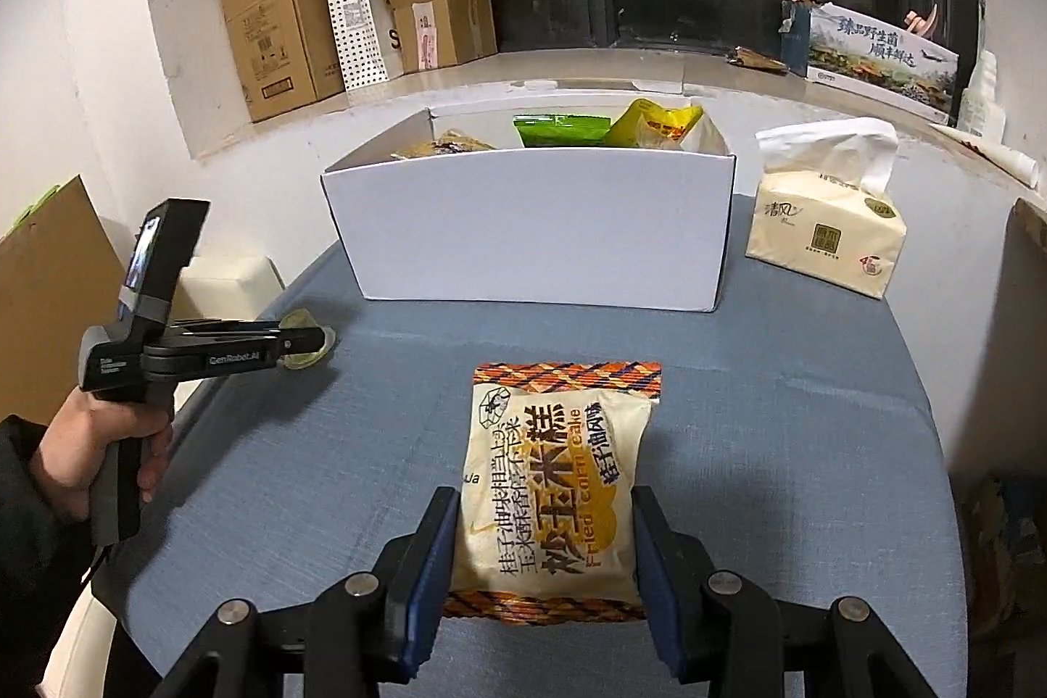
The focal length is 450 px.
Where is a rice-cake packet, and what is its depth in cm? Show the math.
Position in the image: (552, 488)
Edges: (462, 483), (629, 496)
Apparent size = sqrt((629 - 462)^2 + (496 - 483)^2) = 168 px
Real size ≈ 4.5 cm
Distance from the camera = focal length * real size / apparent size = 450 * 4.5 / 168 = 12.1 cm
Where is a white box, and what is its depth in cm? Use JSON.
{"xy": [532, 224], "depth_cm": 28.1}
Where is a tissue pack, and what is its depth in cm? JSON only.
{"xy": [826, 224], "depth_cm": 28.7}
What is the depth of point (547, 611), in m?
0.103
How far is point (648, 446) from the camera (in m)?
0.235
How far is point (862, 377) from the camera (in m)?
0.249
